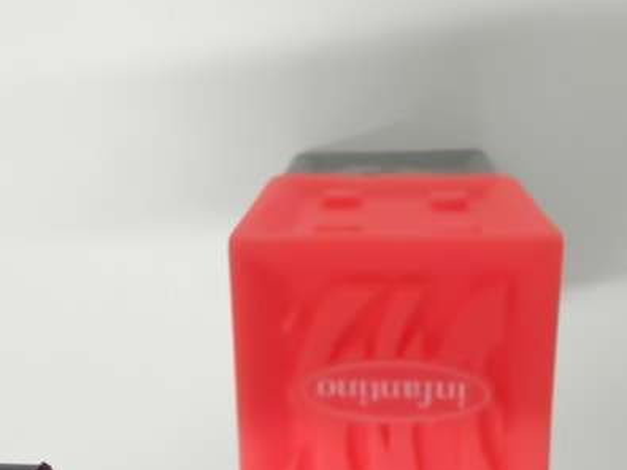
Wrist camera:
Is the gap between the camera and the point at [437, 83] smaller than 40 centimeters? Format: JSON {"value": true}
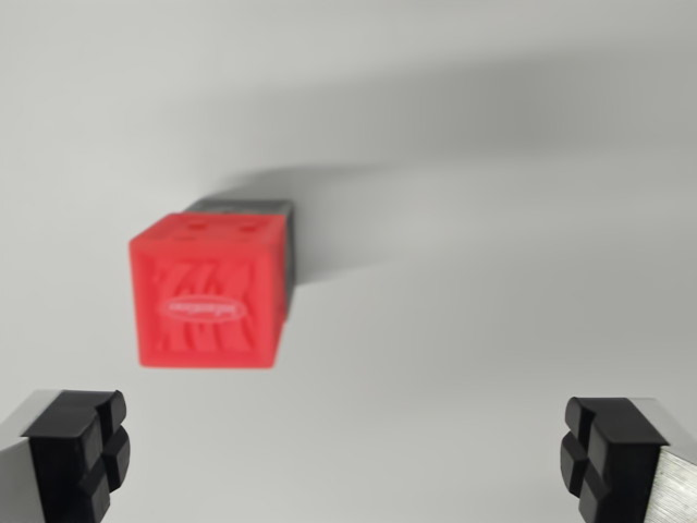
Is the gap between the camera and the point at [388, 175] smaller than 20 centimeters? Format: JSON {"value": false}
